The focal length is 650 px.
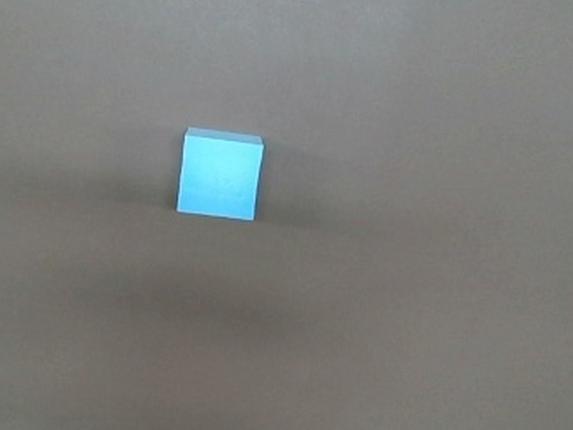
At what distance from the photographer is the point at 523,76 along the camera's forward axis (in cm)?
55.8

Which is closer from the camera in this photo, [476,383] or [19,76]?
[19,76]

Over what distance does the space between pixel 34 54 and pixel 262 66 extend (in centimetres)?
18.7

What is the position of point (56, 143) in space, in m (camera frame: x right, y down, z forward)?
(-0.194, -0.060, 0.535)

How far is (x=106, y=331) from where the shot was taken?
1.905 ft

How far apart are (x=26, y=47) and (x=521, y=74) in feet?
1.342

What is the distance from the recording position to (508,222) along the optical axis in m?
0.590

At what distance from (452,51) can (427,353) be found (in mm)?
272

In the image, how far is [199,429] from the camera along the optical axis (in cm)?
61.3

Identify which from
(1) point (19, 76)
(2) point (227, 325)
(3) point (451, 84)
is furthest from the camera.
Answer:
(2) point (227, 325)

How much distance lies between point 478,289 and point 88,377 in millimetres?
366

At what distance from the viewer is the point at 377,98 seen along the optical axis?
0.551 metres

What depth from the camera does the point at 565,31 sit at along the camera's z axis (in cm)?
55.1

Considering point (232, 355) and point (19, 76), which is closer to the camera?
point (19, 76)

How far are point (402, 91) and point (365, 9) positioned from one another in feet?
0.243

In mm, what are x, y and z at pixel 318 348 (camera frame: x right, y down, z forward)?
(28, 123, 604)

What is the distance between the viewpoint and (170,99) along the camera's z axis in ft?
1.757

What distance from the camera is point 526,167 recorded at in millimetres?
579

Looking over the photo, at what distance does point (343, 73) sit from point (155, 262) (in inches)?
9.03

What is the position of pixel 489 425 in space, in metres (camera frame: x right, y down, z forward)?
(0.195, 0.203, 0.640)

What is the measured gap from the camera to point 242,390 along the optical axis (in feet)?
1.991

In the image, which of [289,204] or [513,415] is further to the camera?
[513,415]

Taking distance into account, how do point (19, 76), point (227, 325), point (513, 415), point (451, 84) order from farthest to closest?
point (513, 415), point (227, 325), point (451, 84), point (19, 76)
